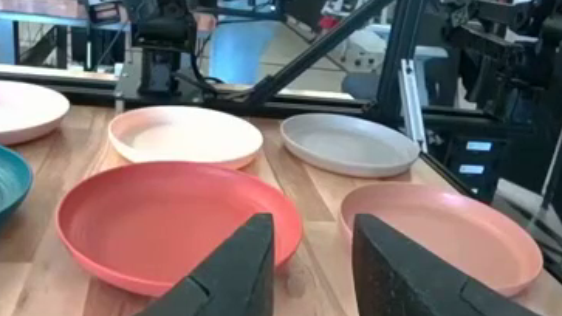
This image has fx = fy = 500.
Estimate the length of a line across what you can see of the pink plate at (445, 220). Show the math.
Actual size: about 18.9 cm
Edges: (345, 197), (543, 266)
Size in the image = sqrt((543 - 345)^2 + (266 - 197)^2) = 210 px
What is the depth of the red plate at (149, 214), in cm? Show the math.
Actual size: about 19.0 cm
Edges: (69, 248), (284, 195)
Size in the image = sqrt((284 - 69)^2 + (248 - 195)^2) = 221 px
Depth = focal length * actual size / size in the image = 500 * 19.0 / 221 = 43.0 cm
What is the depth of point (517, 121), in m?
0.892
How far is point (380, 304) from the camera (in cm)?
8.8
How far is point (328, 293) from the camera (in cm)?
39.2
